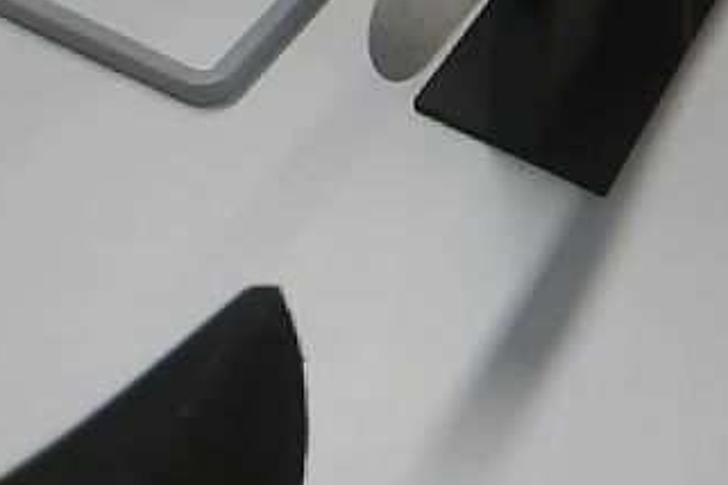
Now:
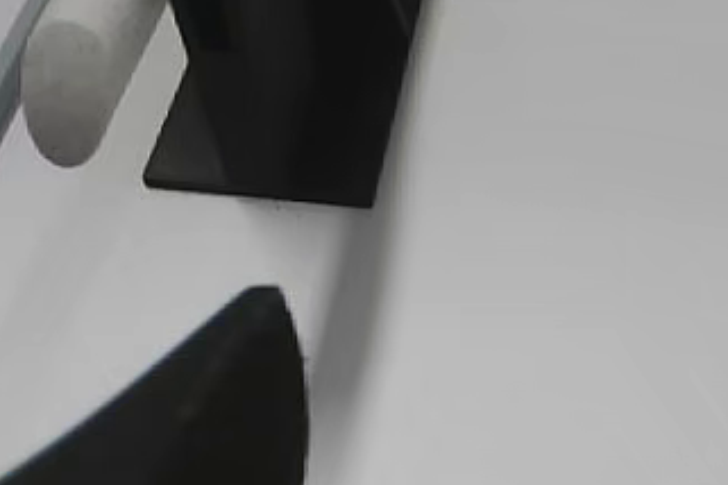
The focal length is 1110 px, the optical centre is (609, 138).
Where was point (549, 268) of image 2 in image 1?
out of view
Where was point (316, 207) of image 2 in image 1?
[556, 179]
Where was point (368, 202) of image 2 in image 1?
[604, 190]
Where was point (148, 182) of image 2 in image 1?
[418, 107]
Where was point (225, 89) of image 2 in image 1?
[519, 46]
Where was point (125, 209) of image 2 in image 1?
[391, 126]
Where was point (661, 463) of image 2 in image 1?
out of view
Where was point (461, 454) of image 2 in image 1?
[622, 461]
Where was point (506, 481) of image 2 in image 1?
out of view
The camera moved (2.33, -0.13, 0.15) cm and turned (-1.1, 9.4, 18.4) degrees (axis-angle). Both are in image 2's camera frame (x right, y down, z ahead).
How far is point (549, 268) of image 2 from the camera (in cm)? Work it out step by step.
Same point in image 1: out of view, so can't triangulate
Depth ≈ 37.9 cm
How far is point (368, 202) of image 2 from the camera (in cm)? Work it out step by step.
Same point in image 1: (604, 190)
Lens distortion: small
With the camera's turn undone = (604, 190) rotated by (1.1, -9.4, -18.4) degrees = (437, 198)
Parallax in x = 437 - 368 = 69 px
Pixels from centre = 437 - 609 = -172 px
Depth = (focal length * move right - pixels from centre * move ahead) / parallax = (1110 * 2.33 - (-172) * 0.15) / 69 = (2586.3 - (-25.8)) / 69 = 2612.1 / 69 = 37.9 cm
